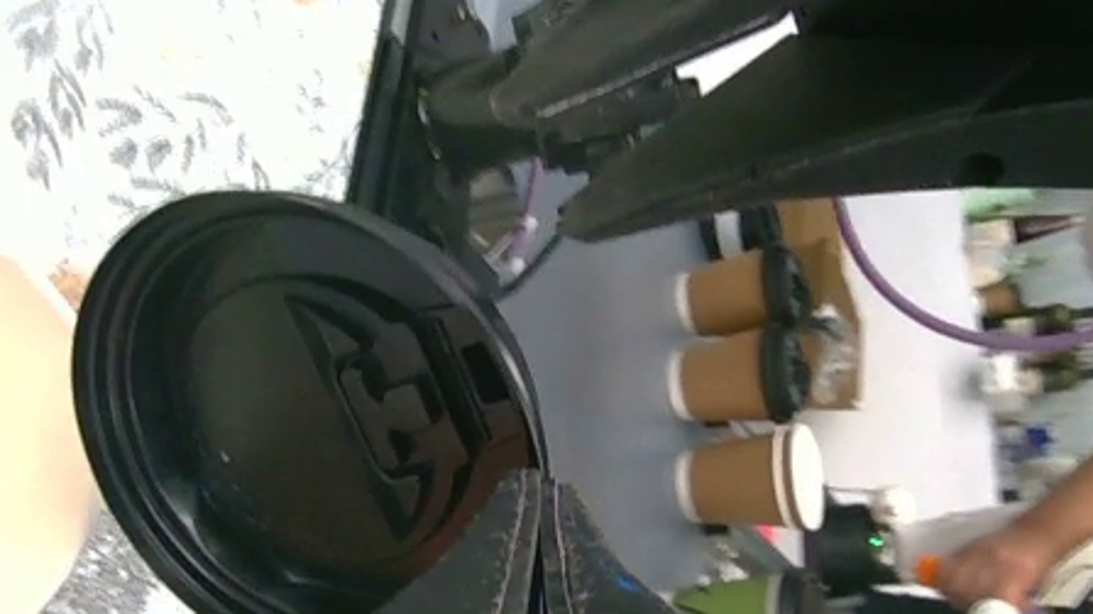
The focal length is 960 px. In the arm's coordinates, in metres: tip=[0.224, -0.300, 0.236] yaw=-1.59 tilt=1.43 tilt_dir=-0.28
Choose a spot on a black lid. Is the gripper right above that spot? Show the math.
Black lid: pixel (304, 395)
Where the gripper would land: (205, 543)
Gap right in the picture ≈ -0.005 m, ignoring height (the point only appears right of the landing spot because of the viewpoint)
Gap up in the picture ≈ 0.024 m
Picture right, in the arm's axes = (cos(yaw), sin(yaw)) = (cos(-1.59), sin(-1.59)) = (-0.019, -1.000)
Picture up, in the arm's axes = (-sin(yaw), cos(yaw)) = (1.000, -0.019)
Move = gap right * picture right + gap up * picture up = -0.005 * (-0.019, -1.000) + 0.024 * (1.000, -0.019) = (0.024, 0.005) m
Target = tip + move = (0.224, -0.300) + (0.024, 0.005) = (0.248, -0.295) m
Distance to move = sqrt(0.024^2 + 0.005^2) = 0.025 m
Lined up (within 0.02 m)? 0.025 >= 0.02, so no
